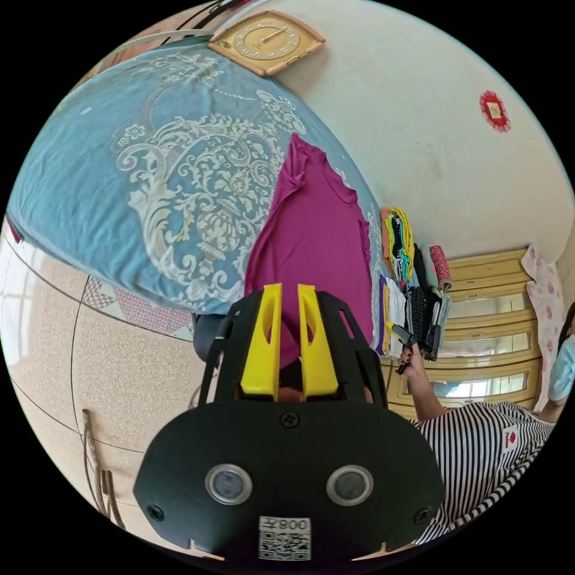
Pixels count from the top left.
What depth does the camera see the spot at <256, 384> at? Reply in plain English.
I'd say 0.06 meters.
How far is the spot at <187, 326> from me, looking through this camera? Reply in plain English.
Around 0.70 meters.
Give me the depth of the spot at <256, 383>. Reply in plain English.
About 0.06 meters.
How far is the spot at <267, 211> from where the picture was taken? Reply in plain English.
I'd estimate 0.33 meters.
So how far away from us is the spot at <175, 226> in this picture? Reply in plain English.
0.20 meters, roughly.
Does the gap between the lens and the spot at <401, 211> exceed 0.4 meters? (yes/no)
yes
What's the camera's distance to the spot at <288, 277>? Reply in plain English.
0.35 meters from the camera.
